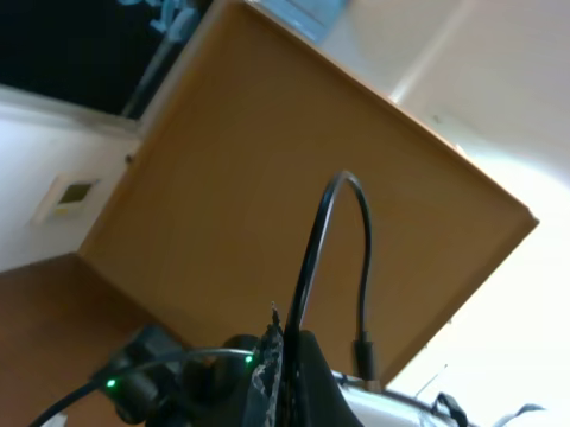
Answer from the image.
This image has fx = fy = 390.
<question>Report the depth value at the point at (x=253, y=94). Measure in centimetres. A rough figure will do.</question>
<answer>93</answer>
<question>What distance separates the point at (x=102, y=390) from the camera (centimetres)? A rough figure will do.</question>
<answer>34</answer>
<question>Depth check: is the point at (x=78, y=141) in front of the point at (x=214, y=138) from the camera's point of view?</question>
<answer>yes</answer>
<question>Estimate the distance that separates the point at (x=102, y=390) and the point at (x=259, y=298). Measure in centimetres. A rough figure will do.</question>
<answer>65</answer>
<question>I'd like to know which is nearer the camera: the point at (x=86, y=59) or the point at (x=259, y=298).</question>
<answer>point at (x=86, y=59)</answer>
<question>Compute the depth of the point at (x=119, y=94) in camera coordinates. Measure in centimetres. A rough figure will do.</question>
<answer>87</answer>
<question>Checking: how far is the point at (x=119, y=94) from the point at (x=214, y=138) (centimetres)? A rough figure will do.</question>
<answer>23</answer>
